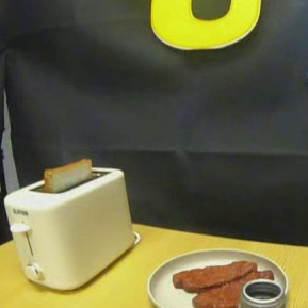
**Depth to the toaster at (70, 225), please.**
50.0 centimeters

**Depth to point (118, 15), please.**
85.5 centimeters

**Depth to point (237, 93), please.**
71.7 centimeters

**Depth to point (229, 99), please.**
72.8 centimeters

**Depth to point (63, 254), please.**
49.0 centimeters

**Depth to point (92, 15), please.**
89.9 centimeters

